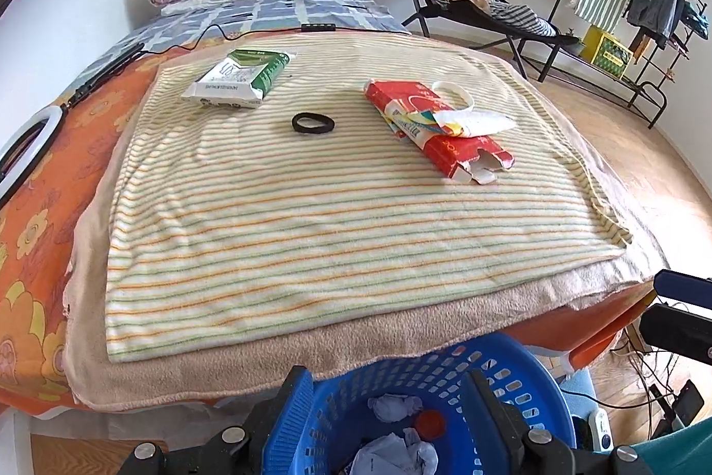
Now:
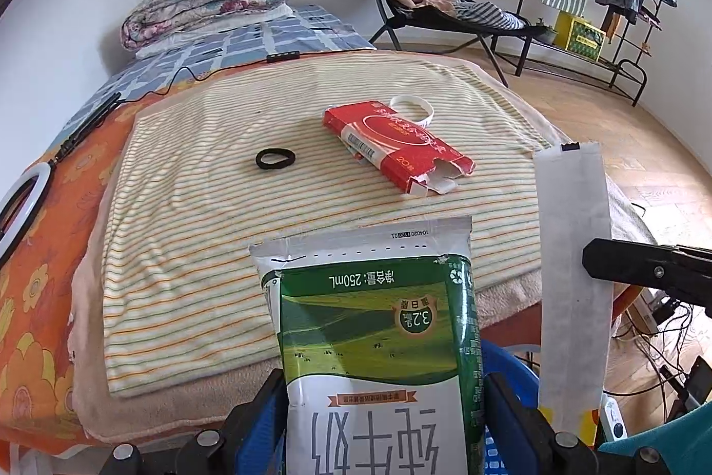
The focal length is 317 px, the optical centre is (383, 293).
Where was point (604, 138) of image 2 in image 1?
[618, 154]
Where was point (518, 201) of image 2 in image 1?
[551, 203]
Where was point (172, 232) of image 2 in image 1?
[194, 184]
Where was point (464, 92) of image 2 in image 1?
[500, 88]
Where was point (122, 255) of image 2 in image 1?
[135, 204]
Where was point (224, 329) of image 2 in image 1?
[248, 294]
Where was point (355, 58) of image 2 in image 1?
[393, 39]
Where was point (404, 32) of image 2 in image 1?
[435, 23]
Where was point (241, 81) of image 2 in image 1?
[275, 44]
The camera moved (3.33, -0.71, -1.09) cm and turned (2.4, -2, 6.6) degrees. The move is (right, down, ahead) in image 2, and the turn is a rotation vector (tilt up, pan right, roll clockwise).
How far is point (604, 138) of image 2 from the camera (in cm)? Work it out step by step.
Match in image 1: (618, 154)
Lens distortion: too large to triangulate
Depth by eye ≈ 115.1 cm
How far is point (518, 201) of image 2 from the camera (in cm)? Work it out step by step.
Match in image 1: (551, 203)
Lens distortion: too large to triangulate
Depth by eye ≈ 29.5 cm
